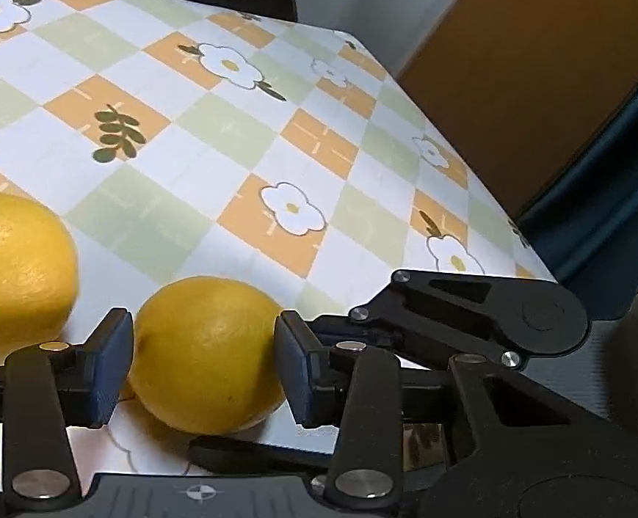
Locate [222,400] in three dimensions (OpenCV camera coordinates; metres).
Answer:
(-0.027, 0.041, 0.154)

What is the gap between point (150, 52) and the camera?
337 millimetres

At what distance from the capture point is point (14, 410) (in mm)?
72

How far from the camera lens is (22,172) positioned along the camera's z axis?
0.707 ft

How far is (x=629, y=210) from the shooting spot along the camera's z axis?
0.744 meters

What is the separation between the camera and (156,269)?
23.0 centimetres

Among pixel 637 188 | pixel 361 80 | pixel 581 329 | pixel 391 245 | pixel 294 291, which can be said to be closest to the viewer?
pixel 581 329

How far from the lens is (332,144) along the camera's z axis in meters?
0.393

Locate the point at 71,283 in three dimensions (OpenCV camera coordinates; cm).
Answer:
(-7.6, 0.9, 15.9)

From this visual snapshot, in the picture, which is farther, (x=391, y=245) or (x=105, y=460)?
(x=391, y=245)

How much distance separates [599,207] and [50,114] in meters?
0.847

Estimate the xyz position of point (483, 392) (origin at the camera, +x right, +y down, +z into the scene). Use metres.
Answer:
(0.029, 0.023, 0.090)

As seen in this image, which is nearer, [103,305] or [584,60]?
[103,305]

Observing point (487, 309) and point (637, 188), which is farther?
point (637, 188)

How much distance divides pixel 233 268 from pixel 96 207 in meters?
0.070

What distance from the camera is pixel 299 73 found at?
44.3 cm

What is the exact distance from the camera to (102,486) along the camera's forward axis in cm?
5.9

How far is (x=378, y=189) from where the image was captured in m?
0.388

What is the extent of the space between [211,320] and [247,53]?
317 millimetres

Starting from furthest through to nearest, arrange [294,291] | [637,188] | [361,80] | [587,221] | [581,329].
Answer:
[587,221] → [637,188] → [361,80] → [294,291] → [581,329]

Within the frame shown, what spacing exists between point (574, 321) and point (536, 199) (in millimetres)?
752

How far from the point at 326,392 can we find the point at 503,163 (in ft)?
2.781

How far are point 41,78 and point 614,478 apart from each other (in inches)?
11.87
